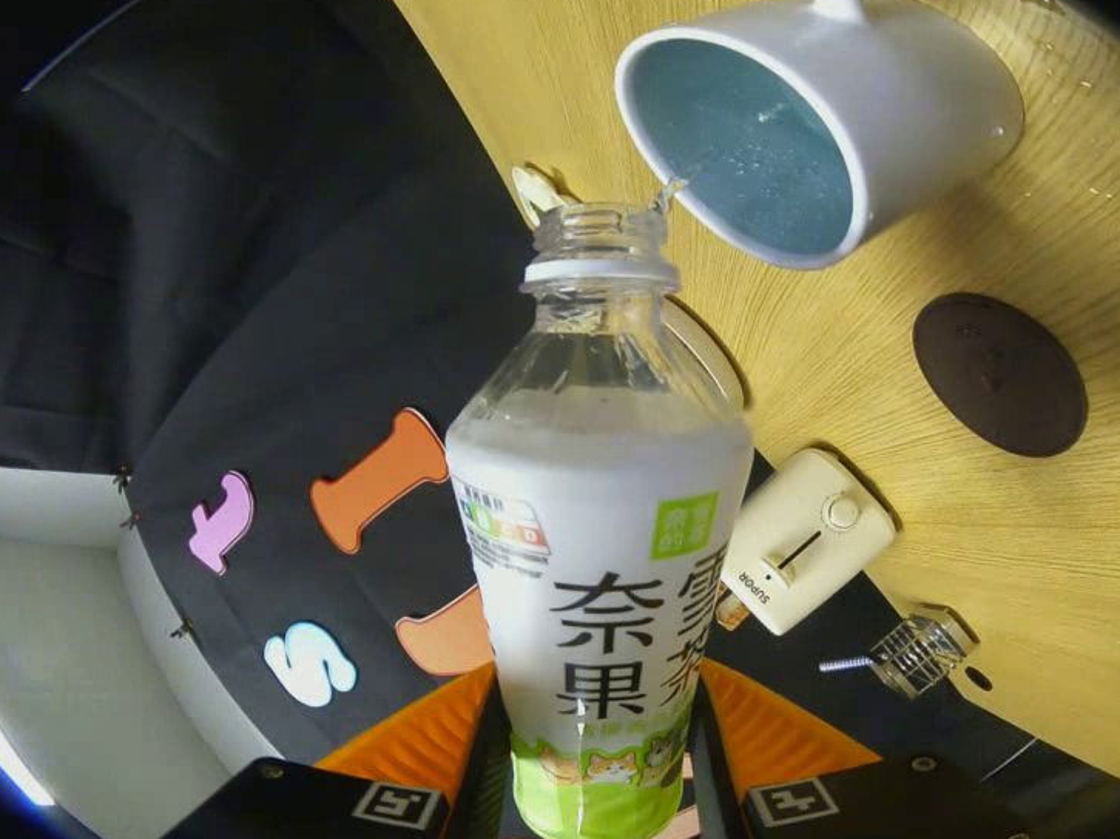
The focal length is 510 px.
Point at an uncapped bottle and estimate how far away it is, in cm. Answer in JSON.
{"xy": [600, 528], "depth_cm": 7.9}
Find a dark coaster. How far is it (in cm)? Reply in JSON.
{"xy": [1000, 372], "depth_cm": 18.1}
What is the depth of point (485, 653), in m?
0.738
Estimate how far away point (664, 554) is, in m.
0.084
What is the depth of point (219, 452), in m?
0.958
